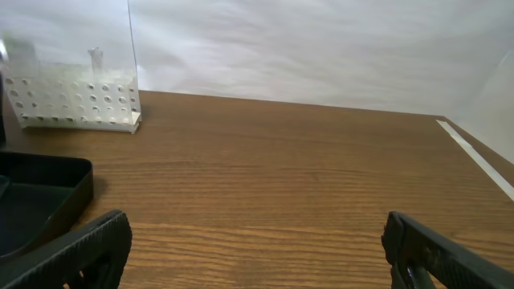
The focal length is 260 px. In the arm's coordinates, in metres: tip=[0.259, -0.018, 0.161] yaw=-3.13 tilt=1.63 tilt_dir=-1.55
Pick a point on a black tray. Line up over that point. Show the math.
Black tray: at (45, 181)
Going straight down, the gripper lands: below the image
Gap right in the image ≈ -0.258 m
Gap up in the image ≈ 0.165 m
Image right, in the arm's axes = (cos(yaw), sin(yaw)) = (cos(-3.13), sin(-3.13)) = (-1.000, -0.012)
Image up, in the arm's axes = (-sin(yaw), cos(yaw)) = (0.012, -1.000)
Move = gap right × image right + gap up × image up = -0.258 × (-1.000, -0.012) + 0.165 × (0.012, -1.000) = (0.260, -0.162) m
Target = tip + move = (0.259, -0.018) + (0.260, -0.162) = (0.519, -0.180) m
Length of the move = √(0.260² + (-0.162)²) = 0.306 m
Lined up before the move (within 0.02 m)? 0.306 ≥ 0.02, so no
